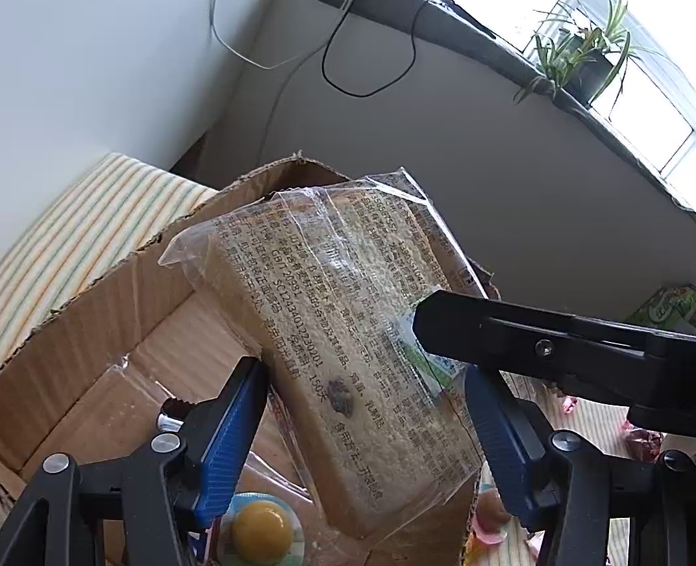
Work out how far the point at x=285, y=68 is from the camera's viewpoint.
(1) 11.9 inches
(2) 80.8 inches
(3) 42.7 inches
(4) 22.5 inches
4

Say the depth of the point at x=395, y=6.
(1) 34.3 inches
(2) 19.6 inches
2

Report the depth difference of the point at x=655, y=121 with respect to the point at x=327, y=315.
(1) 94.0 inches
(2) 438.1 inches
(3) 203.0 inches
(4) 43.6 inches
4

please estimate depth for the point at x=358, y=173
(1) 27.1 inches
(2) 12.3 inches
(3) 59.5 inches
1

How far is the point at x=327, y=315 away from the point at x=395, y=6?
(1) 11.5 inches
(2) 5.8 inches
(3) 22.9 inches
3

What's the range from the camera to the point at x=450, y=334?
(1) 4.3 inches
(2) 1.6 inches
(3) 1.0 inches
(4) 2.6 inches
1

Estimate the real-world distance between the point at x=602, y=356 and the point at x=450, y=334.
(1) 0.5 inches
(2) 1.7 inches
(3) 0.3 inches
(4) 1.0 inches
2

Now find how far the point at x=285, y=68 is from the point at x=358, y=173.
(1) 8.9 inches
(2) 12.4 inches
1

